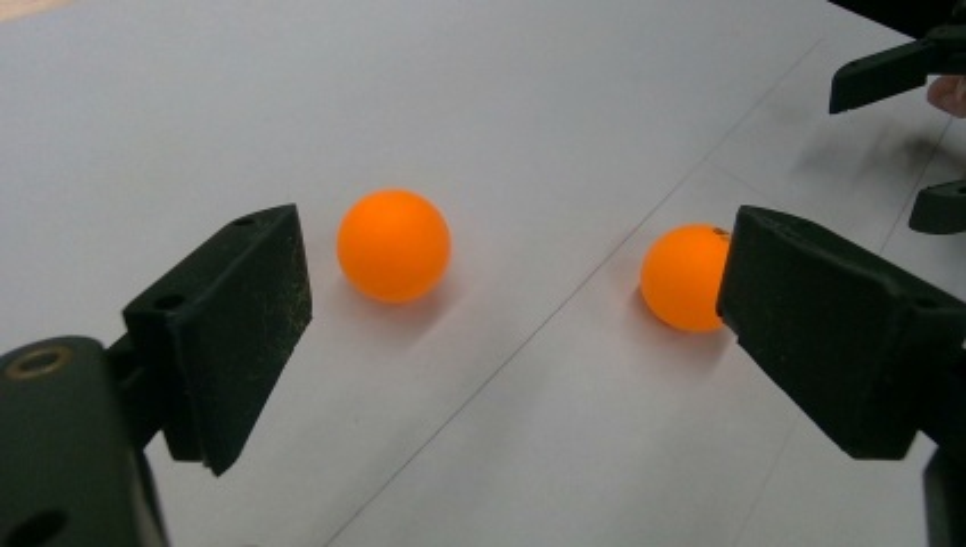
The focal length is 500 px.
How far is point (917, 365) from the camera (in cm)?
6.5
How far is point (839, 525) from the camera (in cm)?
16.2
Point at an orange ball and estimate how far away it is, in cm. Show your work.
Position in the image: (393, 233)
Endpoints: (338, 246), (449, 246)
Apparent span = 449 - 338 = 111 px
Actual span ≈ 3.8 cm
Distance = focal length * actual span / apparent span = 500 * 3.8 / 111 = 17.1 cm
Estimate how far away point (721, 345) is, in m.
0.196
